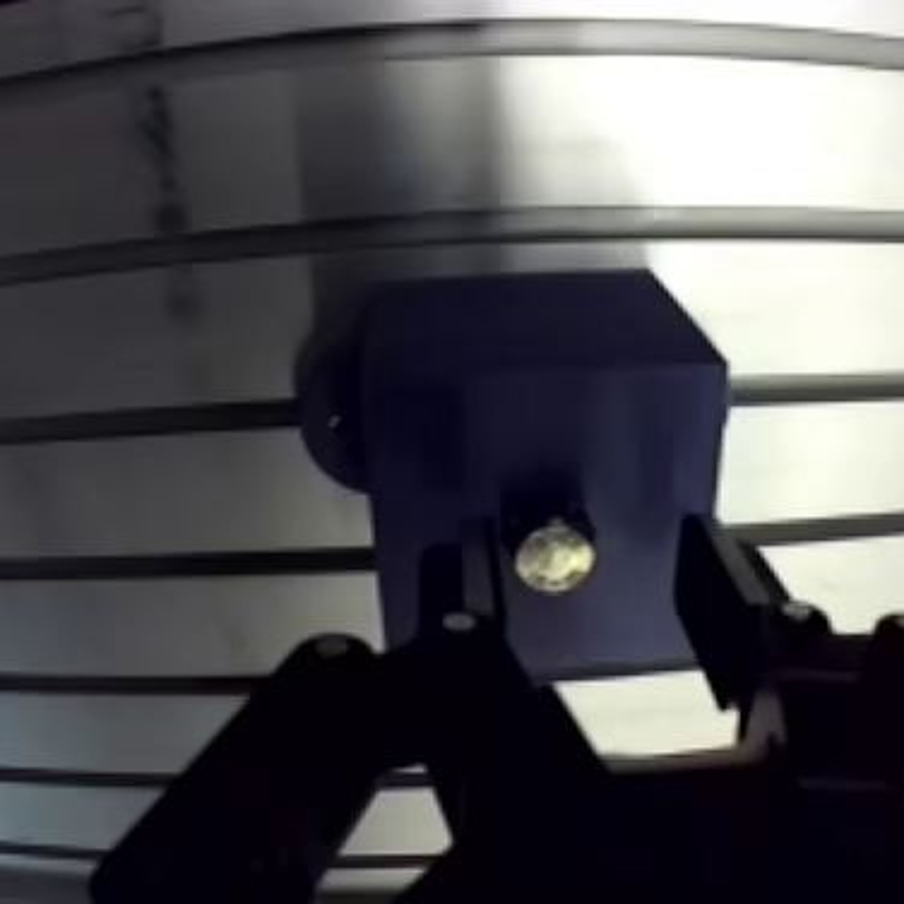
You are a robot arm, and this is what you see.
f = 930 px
The span of the silver bolt at (554, 563) from edge to edge is 16 mm.
